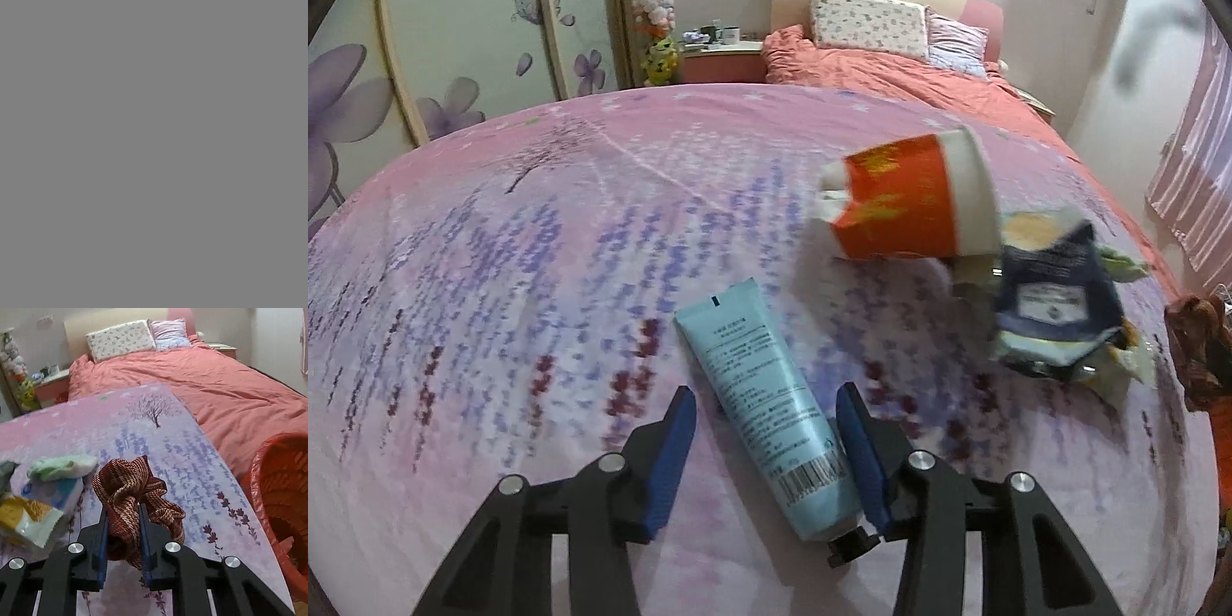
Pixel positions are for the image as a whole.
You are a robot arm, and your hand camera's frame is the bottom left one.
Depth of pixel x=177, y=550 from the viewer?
Approx. 75 mm
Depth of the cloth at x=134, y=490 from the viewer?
Approx. 123 mm
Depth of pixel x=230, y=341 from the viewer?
Approx. 2312 mm
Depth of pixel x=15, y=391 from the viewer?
Approx. 1781 mm
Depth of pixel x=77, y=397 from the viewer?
Approx. 1170 mm
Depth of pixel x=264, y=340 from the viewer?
Approx. 2130 mm
